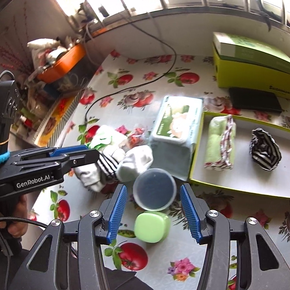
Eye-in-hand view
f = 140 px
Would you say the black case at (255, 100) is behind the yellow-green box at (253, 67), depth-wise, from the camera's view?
Yep
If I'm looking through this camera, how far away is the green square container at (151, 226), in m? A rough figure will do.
~0.18 m
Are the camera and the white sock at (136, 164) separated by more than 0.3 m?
Nope
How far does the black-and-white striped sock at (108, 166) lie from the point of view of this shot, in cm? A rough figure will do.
~27 cm
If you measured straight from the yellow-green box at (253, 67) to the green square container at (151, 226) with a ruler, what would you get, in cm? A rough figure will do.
~42 cm
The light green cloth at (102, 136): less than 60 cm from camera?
Yep
